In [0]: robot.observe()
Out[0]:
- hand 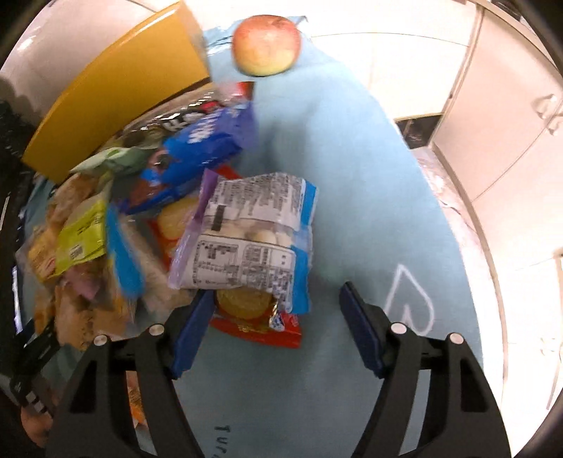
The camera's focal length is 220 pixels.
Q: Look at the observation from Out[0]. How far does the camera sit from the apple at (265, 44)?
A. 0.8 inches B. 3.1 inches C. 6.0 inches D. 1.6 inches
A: C
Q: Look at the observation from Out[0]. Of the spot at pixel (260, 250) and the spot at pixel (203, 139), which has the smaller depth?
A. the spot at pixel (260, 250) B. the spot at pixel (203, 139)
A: A
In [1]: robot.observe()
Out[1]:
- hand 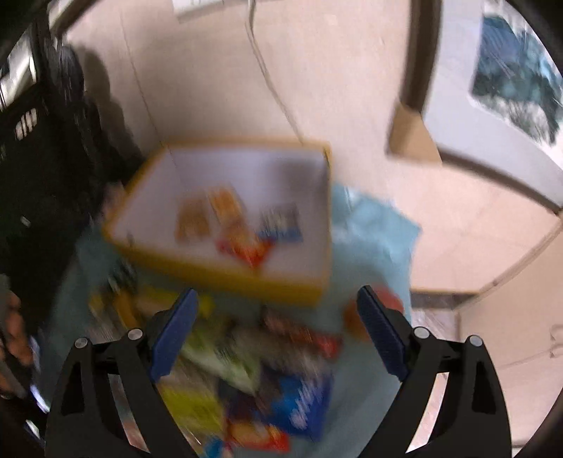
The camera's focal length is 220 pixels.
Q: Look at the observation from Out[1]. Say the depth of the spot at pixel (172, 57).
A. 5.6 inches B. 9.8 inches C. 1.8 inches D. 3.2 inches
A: B
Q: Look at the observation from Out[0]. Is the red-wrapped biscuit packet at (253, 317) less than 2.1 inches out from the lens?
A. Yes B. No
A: B
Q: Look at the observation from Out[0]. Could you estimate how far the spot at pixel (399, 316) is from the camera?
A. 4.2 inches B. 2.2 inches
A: A
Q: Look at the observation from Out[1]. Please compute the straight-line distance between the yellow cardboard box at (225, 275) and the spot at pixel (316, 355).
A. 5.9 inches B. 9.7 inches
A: A
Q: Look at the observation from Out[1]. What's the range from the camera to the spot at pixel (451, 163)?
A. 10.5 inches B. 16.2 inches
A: A
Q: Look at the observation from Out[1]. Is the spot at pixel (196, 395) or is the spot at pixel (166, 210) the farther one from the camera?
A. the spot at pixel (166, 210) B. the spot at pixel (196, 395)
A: A
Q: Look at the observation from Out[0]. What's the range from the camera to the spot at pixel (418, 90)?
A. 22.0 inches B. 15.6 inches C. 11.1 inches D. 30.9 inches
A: A
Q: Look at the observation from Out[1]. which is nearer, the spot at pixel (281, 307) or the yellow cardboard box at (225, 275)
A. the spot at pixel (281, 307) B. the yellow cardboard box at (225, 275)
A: B
